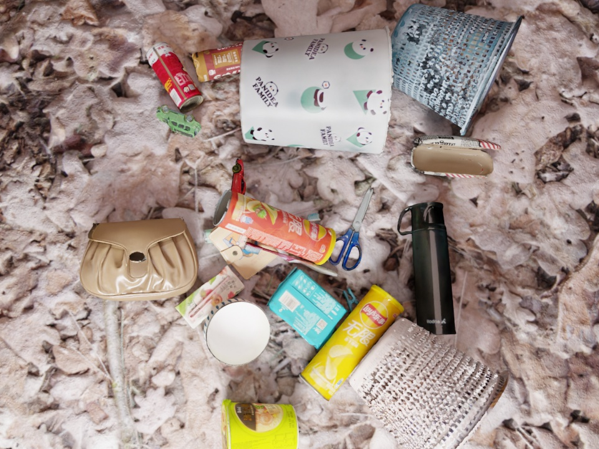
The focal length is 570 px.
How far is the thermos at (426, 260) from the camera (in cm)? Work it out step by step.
Edge pixels: (417, 203), (437, 334)
Real size across the view: about 24.6 cm
Size in pixels = sqrt((437 - 417)^2 + (334 - 203)^2) = 133 px
Distance from the camera = focal length * real size / size in pixels = 570 * 24.6 / 133 = 105.4 cm
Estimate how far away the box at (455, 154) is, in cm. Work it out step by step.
Edge pixels: (410, 152), (492, 162)
Real size across the view: about 15.7 cm
Size in pixels = sqrt((492 - 410)^2 + (162 - 152)^2) = 83 px
Distance from the camera = focal length * real size / size in pixels = 570 * 15.7 / 83 = 107.8 cm
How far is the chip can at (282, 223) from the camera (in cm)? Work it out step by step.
Edge pixels: (218, 205), (333, 250)
Real size across the view: about 21.9 cm
Size in pixels = sqrt((333 - 218)^2 + (250 - 205)^2) = 123 px
Distance from the camera = focal length * real size / size in pixels = 570 * 21.9 / 123 = 101.5 cm
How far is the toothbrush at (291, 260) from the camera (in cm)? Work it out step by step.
Edge pixels: (245, 243), (337, 274)
Real size across the view: about 18.1 cm
Size in pixels = sqrt((337 - 245)^2 + (274 - 243)^2) = 97 px
Distance from the camera = focal length * real size / size in pixels = 570 * 18.1 / 97 = 106.4 cm
